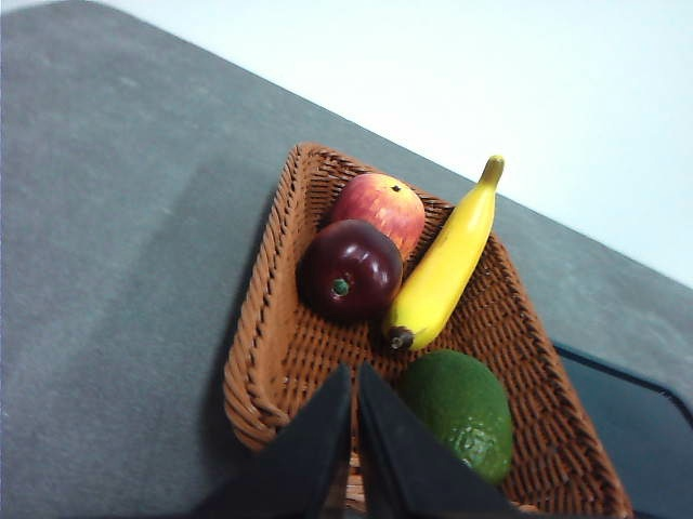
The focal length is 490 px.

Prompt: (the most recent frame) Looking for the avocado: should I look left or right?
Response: right

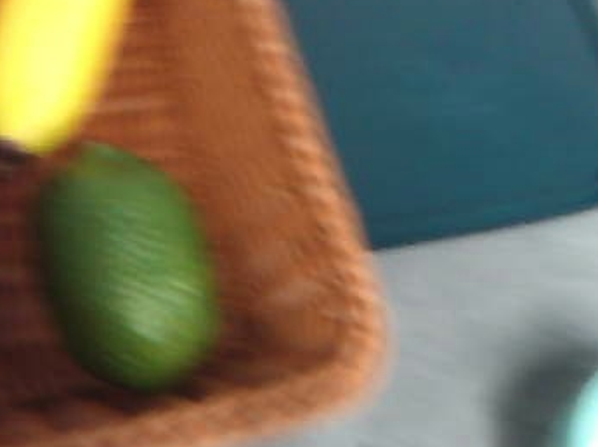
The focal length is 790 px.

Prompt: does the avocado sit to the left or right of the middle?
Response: left

